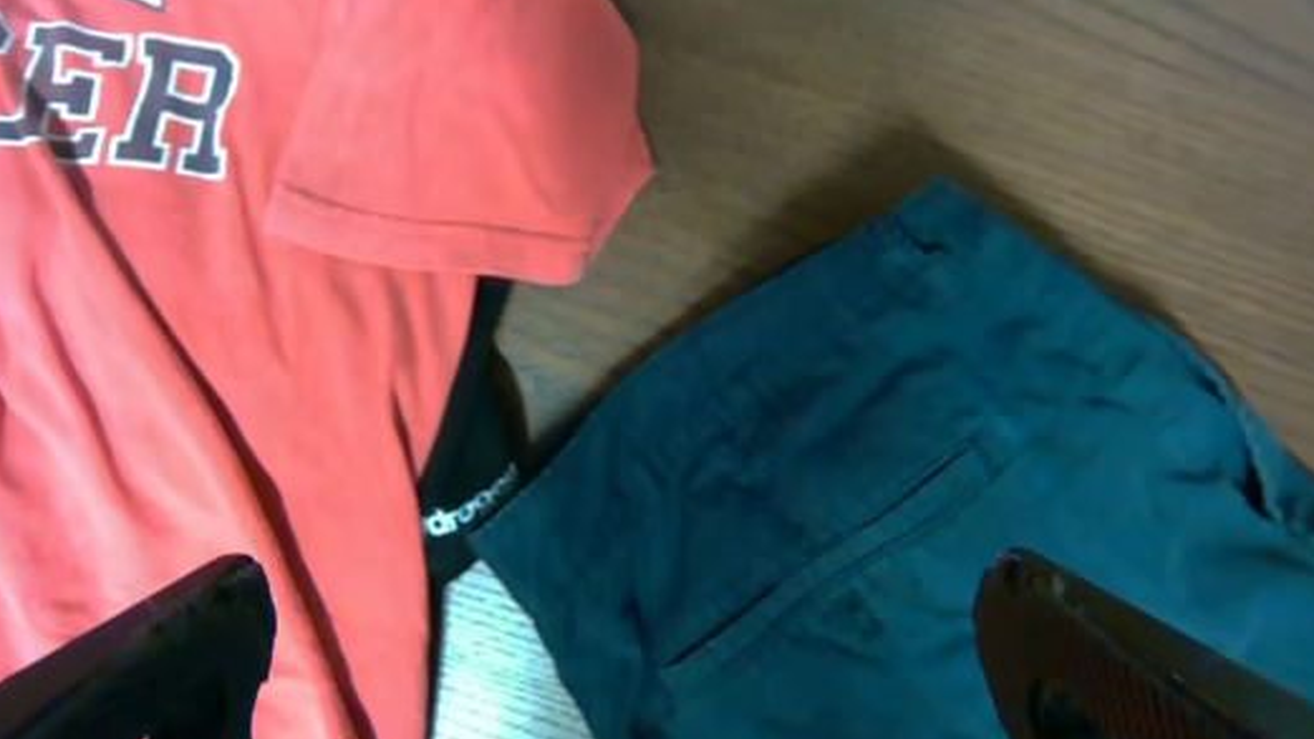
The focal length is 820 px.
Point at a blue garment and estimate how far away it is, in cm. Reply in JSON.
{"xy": [926, 409], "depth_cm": 28.5}
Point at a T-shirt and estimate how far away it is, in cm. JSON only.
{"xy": [225, 81], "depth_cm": 29.2}
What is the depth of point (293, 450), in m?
0.28
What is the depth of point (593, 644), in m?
0.29
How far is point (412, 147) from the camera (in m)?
0.29
